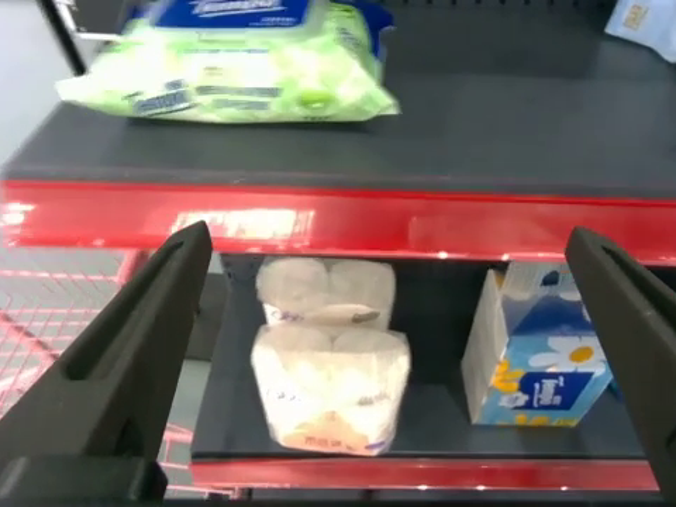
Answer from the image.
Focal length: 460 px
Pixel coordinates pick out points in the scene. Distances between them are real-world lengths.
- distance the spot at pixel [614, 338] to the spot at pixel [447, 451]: 21 inches
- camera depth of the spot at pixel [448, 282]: 28 inches
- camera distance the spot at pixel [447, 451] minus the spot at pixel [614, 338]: 18 inches
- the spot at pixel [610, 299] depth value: 4 inches
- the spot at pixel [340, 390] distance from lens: 18 inches
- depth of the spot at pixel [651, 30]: 14 inches
